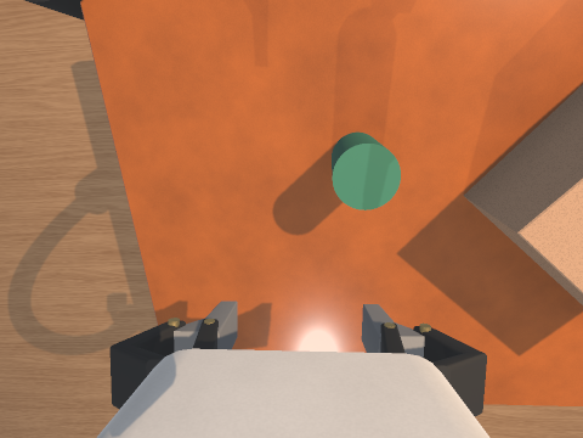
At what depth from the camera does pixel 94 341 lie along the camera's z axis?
4.744ft

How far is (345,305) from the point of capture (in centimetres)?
30.9

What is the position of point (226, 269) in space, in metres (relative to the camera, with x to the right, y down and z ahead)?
(-0.061, 0.048, 0.309)

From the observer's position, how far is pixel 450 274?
286 mm

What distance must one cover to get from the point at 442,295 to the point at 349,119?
0.179m

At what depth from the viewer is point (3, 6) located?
1028mm

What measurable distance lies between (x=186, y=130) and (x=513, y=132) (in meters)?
0.256

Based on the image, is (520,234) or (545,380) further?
(545,380)

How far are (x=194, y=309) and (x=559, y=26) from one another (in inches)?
14.76

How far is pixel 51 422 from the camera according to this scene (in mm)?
1654

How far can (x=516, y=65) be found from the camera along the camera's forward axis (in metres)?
0.227

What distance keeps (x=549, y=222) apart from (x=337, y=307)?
7.31 inches

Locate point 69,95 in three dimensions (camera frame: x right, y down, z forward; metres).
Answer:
(-0.725, -0.404, 1.097)

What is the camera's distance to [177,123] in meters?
0.268

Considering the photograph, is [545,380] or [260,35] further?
[545,380]

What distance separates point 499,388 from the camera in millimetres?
322
